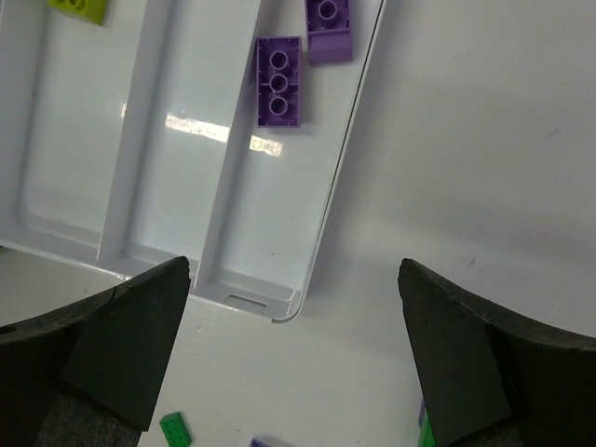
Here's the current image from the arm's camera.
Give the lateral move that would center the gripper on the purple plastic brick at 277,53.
Roughly 1.6 centimeters left.
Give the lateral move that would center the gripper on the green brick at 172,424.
Roughly 11.2 centimeters left.
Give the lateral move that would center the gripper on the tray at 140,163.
Roughly 13.3 centimeters left.
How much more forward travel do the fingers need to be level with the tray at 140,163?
About 14.8 centimeters.
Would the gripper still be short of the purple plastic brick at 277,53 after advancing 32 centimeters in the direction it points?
no
